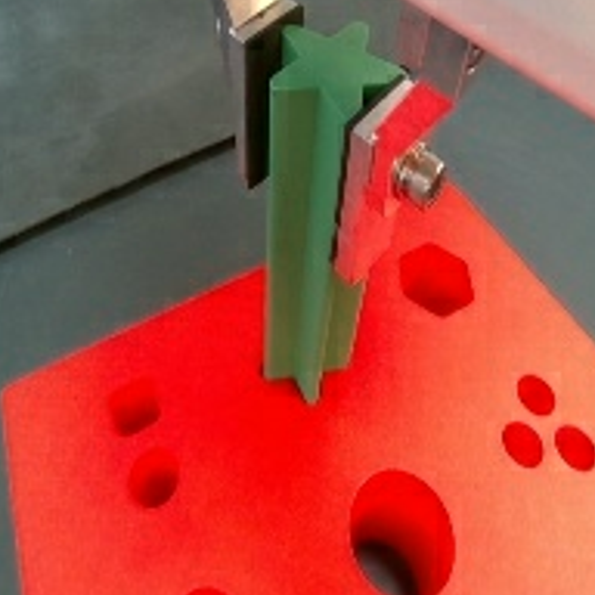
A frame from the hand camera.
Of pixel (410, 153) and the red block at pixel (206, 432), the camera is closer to pixel (410, 153).
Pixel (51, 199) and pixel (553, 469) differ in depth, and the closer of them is pixel (553, 469).
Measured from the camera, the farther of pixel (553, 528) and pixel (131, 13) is pixel (131, 13).
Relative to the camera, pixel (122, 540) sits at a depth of 160 millimeters.
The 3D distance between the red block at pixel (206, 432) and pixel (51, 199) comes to 198 millimeters.
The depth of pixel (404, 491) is 180 millimeters.
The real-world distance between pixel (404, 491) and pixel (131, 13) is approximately 285 millimeters.
